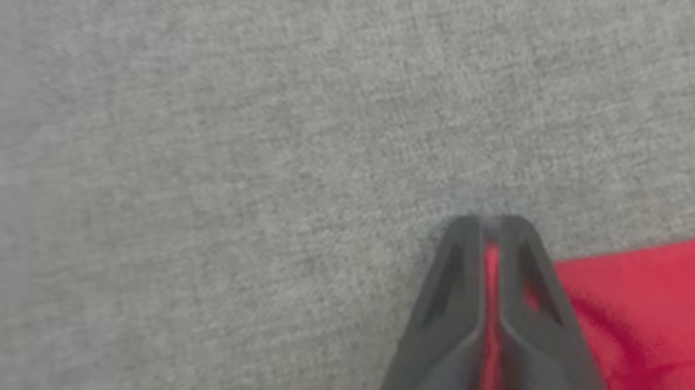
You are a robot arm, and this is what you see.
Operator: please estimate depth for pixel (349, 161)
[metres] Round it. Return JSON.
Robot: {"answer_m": 0.10}
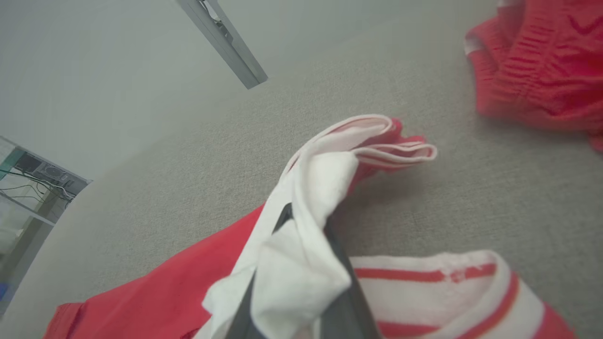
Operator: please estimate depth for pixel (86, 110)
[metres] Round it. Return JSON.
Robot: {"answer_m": 0.72}
